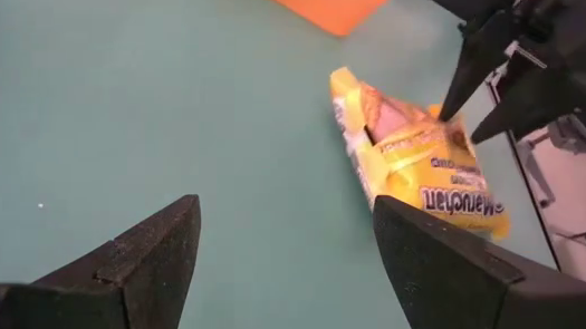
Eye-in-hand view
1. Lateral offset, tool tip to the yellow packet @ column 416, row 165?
Close to 8.4 cm to the right.
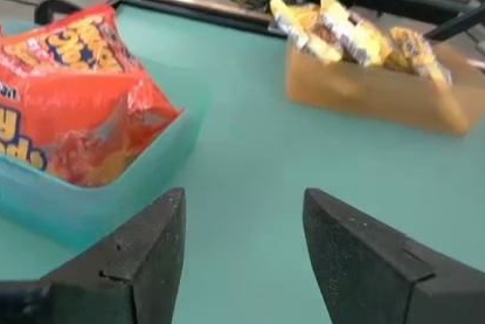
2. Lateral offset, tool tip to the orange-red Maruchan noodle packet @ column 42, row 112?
Close to 11.2 cm to the left.
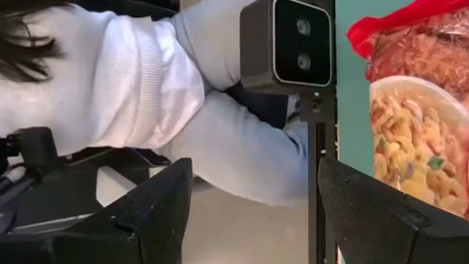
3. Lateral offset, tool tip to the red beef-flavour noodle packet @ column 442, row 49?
Close to 6.1 cm to the right.
